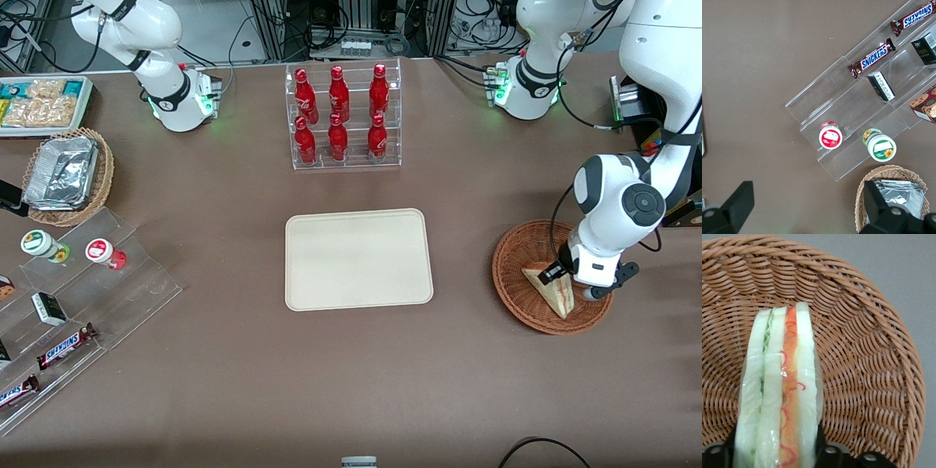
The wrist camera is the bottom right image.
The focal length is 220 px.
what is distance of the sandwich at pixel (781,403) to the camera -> roughly 0.128 m
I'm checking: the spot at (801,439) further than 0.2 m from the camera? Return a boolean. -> false
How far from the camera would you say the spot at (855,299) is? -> roughly 0.185 m
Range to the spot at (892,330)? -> roughly 0.184 m
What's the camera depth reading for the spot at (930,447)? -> roughly 0.268 m
